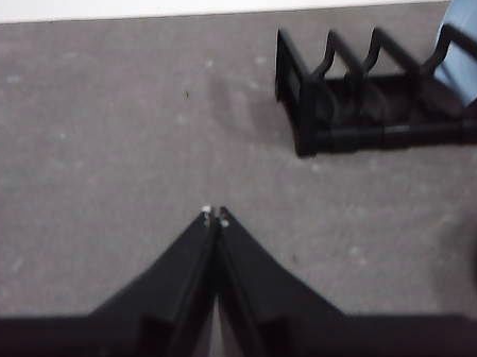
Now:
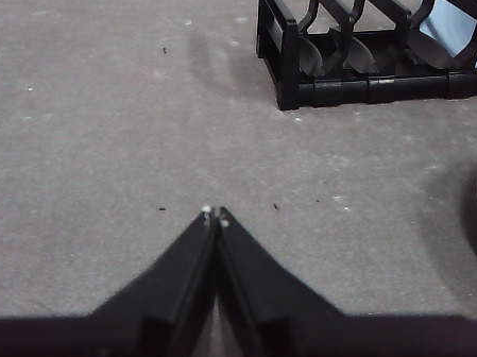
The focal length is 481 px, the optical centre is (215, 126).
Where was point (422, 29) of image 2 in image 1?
[437, 73]
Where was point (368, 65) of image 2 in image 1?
[383, 113]
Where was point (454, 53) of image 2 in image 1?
[467, 102]
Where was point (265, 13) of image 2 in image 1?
[282, 62]
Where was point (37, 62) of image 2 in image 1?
[68, 107]
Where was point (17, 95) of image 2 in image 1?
[50, 141]
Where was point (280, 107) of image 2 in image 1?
[299, 154]
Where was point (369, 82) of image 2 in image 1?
[384, 130]
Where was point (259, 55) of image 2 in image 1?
[278, 98]
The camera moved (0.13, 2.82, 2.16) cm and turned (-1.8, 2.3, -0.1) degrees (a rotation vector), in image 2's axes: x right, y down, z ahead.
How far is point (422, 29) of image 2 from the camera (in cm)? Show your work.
In image 1: (437, 73)
Lens distortion: small
Without the rotation = (437, 73) rotated by (1.8, -2.3, 0.1) degrees = (415, 59)
Shift in y = 59 - 29 = 30 px
Pixels from centre = 59 - 126 = -67 px
Depth = (focal length · move down - pixels from centre · move ahead) / shift = (481 · 2.82 - (-67) · 2.16) / 30 = (1356.42 - (-144.72)) / 30 = 1501.14 / 30 = 50.0 cm
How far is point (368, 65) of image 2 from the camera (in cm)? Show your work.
In image 1: (383, 113)
Lens distortion: small
Without the rotation = (383, 113) rotated by (1.8, -2.3, 0.1) degrees = (362, 98)
Shift in y = 98 - 65 = 33 px
Pixels from centre = 98 - 126 = -28 px
Depth = (focal length · move down - pixels from centre · move ahead) / shift = (481 · 2.82 - (-28) · 2.16) / 33 = (1356.42 - (-60.48)) / 33 = 1416.9 / 33 = 42.9 cm
